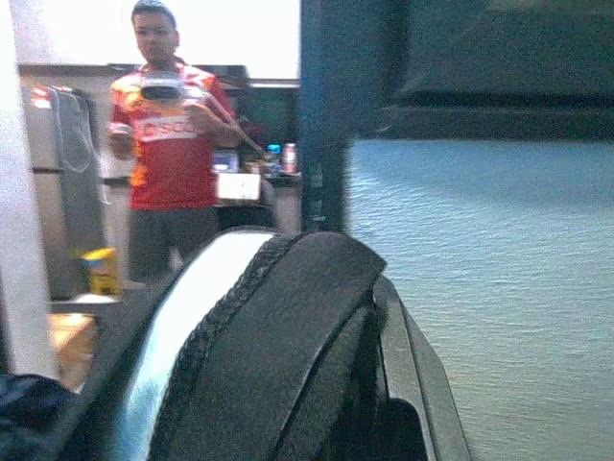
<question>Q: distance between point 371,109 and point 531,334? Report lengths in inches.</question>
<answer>8.2 in</answer>
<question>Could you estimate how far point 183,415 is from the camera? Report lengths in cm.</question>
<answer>6.2 cm</answer>
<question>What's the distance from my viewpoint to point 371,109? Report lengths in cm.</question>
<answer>26.5 cm</answer>
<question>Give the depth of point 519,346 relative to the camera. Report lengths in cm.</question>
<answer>29.4 cm</answer>
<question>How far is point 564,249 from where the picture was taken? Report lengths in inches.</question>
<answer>11.0 in</answer>
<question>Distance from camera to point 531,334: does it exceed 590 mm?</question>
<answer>no</answer>
